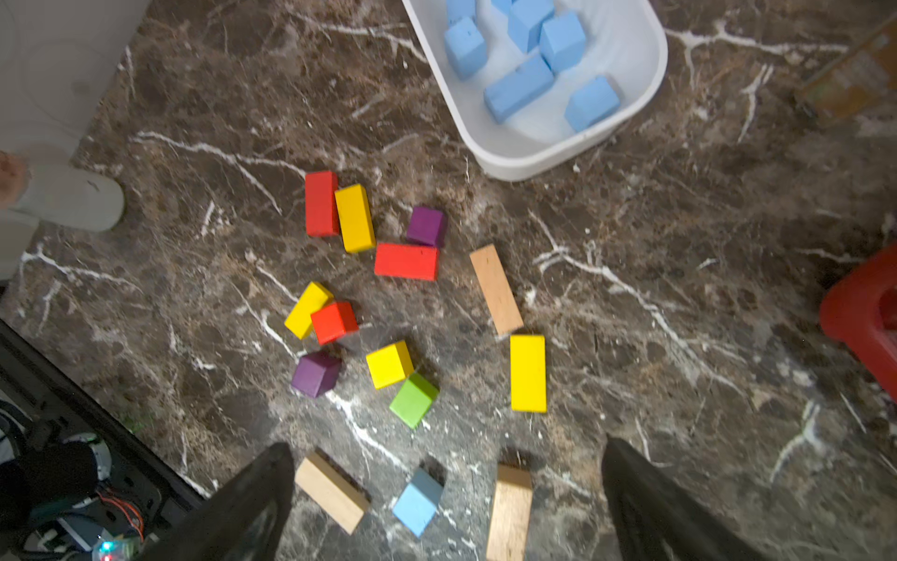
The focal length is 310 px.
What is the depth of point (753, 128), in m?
0.277
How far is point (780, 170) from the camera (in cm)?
27.1
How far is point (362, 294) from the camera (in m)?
0.323
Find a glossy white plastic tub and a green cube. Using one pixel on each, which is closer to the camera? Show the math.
Glossy white plastic tub: at (515, 148), depth ≈ 30.6 cm
Green cube: at (412, 402), depth ≈ 27.6 cm
Comparison: 27.6 < 30.6
Answer: green cube
